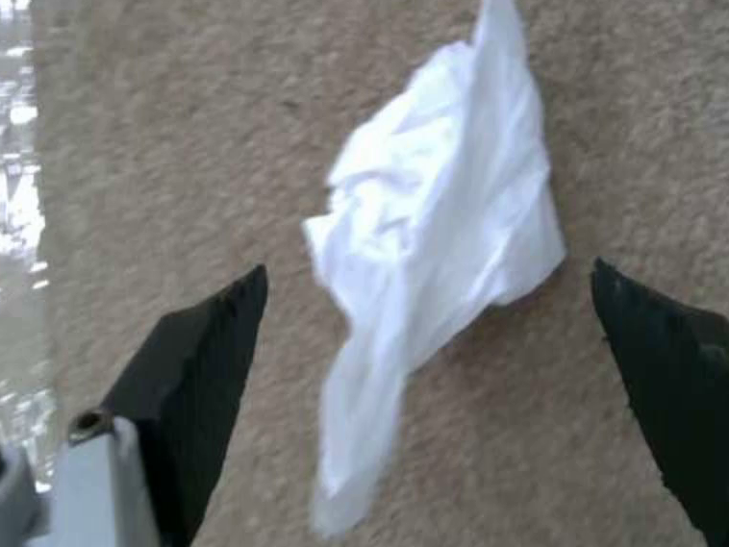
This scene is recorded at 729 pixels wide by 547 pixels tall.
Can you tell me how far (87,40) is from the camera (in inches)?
7.29

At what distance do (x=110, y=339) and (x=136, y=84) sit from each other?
0.232ft

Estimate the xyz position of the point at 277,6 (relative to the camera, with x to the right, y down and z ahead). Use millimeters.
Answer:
(-31, -72, 172)

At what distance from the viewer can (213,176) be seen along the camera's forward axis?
0.548 ft

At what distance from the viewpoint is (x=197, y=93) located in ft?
0.568

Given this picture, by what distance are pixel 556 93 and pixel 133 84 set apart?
150mm

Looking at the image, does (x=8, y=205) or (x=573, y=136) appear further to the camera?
(x=8, y=205)

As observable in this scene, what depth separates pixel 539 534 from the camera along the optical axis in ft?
0.428

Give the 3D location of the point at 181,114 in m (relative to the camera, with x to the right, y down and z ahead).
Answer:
(-0.065, -0.043, 0.173)

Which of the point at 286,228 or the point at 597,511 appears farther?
the point at 286,228

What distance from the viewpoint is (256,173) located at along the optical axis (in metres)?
0.164

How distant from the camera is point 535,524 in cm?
13.1

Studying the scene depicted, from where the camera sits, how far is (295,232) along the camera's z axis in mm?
159

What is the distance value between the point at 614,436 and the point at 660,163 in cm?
6.5

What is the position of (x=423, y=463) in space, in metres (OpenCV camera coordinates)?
(0.018, 0.044, 0.142)

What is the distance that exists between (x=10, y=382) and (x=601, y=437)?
19.7 centimetres

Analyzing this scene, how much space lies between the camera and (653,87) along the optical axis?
0.470 ft

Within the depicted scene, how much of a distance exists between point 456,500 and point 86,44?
0.600 feet

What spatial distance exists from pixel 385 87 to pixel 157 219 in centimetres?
8.7

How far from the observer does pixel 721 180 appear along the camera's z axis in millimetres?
135

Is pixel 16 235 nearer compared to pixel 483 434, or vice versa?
pixel 483 434
